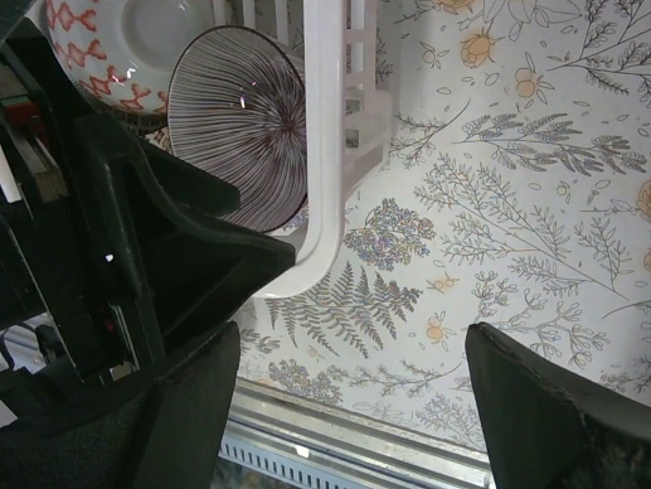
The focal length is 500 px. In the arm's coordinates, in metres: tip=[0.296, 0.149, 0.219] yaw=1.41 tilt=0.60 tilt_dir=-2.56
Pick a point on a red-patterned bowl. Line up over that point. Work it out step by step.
Red-patterned bowl: pixel (127, 5)
Spot straight below the gripper: (491, 153)
Error right in the image ≈ -0.189 m
Error up in the image ≈ 0.088 m
Image right, in the arm's axes = (cos(yaw), sin(yaw)) = (cos(1.41), sin(1.41)) = (0.160, 0.987)
Image up, in the arm's axes = (-sin(yaw), cos(yaw)) = (-0.987, 0.160)
Move = error right · image right + error up · image up = -0.189 · (0.160, 0.987) + 0.088 · (-0.987, 0.160) = (-0.117, -0.172) m
New position = tip + move = (0.296, 0.149) + (-0.117, -0.172) = (0.179, -0.023) m
Length of the move = √((-0.117)² + (-0.172)²) = 0.208 m
Lined up before moving (within 0.02 m)? 0.208 ≥ 0.02, so no
